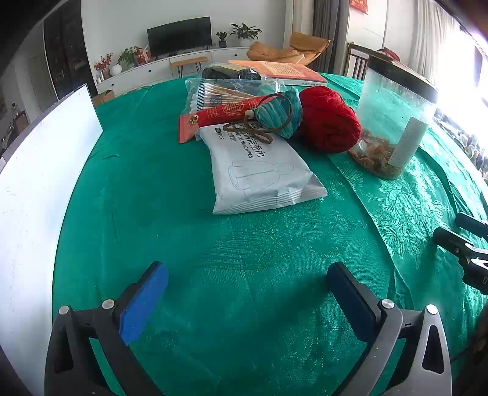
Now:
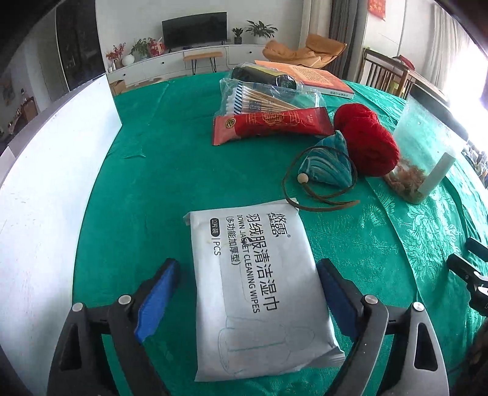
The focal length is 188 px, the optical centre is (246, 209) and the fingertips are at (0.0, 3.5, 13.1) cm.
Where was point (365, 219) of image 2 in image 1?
[325, 195]
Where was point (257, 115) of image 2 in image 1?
[218, 109]
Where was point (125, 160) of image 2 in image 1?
[102, 161]
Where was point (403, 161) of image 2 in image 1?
[372, 137]
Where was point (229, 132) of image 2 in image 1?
[193, 128]
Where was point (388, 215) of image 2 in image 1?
[354, 189]
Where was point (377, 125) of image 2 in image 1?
[334, 100]
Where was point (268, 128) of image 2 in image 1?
[229, 119]
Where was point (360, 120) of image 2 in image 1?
[317, 99]
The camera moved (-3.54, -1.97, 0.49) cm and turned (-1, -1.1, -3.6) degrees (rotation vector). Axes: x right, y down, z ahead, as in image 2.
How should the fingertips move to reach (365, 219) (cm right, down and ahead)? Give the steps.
Same point in image 1: (325, 195)
Lens distortion: too large to triangulate
Estimated depth ~ 14.4 cm
Right of the camera ~ 10.6 cm
Down from the camera ~ 0.9 cm
From the fingertips = (right, down, depth) - fingertips = (10.6, 0.9, 14.4) - (0.0, 3.5, 13.1) = (10.6, -2.6, 1.3) cm
Would the fingertips close on that exact spot? no
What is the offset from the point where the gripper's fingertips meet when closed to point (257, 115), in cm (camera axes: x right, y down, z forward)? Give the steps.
Same point in image 1: (218, 109)
Lens distortion: too large to triangulate
Estimated depth ~ 18.2 cm
Right of the camera ~ 1.2 cm
Down from the camera ~ -9.9 cm
From the fingertips = (right, down, depth) - fingertips = (1.2, -9.9, 18.2) - (0.0, 3.5, 13.1) = (1.2, -13.4, 5.1) cm
Would the fingertips close on that exact spot? no
